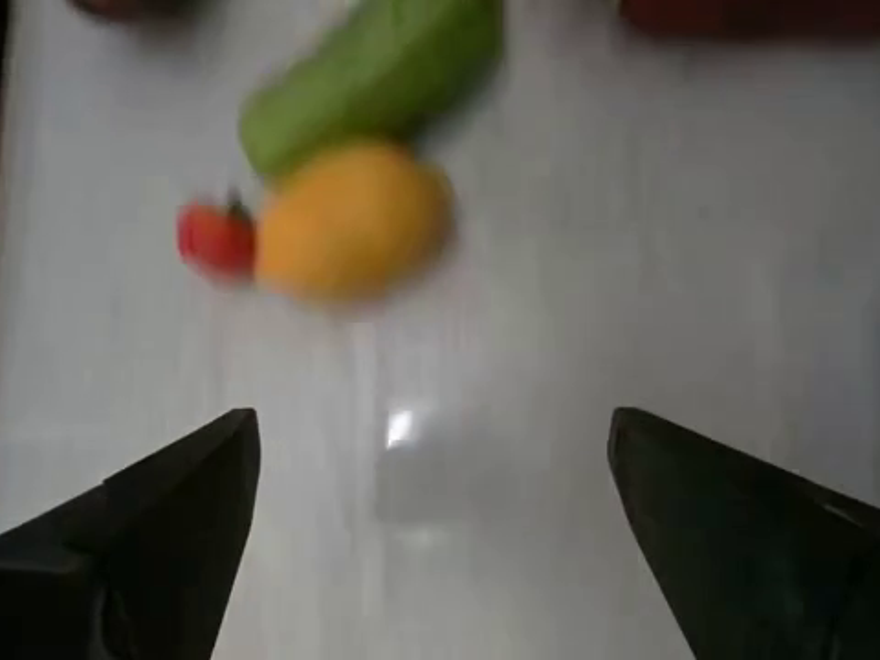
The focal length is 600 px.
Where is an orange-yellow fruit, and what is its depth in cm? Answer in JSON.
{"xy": [351, 219], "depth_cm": 20.0}
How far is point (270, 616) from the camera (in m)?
0.234
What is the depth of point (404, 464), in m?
0.231
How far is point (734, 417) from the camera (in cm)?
21.0
